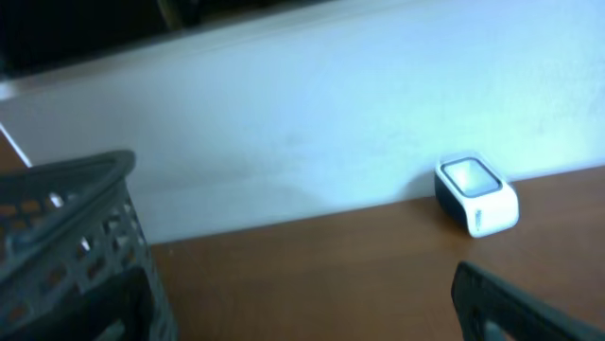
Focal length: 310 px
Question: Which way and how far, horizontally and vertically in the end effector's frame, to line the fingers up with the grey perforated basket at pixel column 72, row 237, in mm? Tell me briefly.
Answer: The gripper should go 190 mm left and 87 mm down.

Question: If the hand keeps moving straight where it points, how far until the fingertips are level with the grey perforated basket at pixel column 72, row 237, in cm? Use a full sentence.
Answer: To be level with the grey perforated basket at pixel column 72, row 237, the gripper must still advance 13.0 cm.

